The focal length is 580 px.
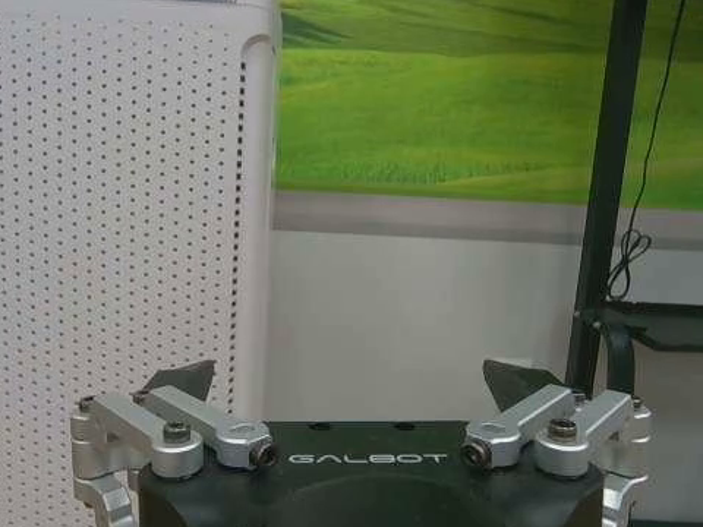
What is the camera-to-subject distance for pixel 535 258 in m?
1.241

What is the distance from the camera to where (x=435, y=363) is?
127.7 centimetres

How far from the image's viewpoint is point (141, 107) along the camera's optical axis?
2.078 ft

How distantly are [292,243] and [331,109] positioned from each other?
0.947 ft

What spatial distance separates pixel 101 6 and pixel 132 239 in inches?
10.31

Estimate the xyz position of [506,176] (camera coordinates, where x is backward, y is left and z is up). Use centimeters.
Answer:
(-120.2, -31.8, 18.0)

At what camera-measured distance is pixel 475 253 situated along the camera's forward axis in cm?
123.2

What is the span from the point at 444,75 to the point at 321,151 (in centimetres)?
29.0

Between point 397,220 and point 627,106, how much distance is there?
1.548 ft

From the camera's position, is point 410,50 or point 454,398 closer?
point 410,50

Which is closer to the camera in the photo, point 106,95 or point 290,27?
point 106,95

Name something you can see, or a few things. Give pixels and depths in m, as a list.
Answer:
- white perforated appliance (38, 261): 0.660 m

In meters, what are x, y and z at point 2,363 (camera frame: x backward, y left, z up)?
(-0.683, 0.426, -0.123)

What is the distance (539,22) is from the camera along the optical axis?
1.143 meters

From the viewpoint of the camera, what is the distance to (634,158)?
3.953 ft

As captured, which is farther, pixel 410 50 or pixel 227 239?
pixel 410 50

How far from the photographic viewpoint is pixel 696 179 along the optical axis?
1223 mm

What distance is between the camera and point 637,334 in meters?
1.015
